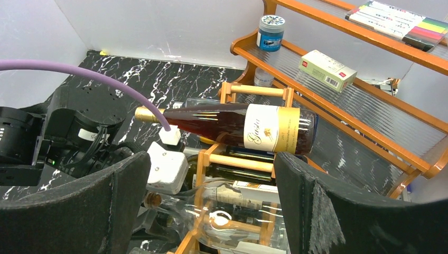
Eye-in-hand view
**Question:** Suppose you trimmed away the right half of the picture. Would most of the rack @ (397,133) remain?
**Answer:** no

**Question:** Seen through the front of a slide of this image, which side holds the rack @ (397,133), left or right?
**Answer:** right

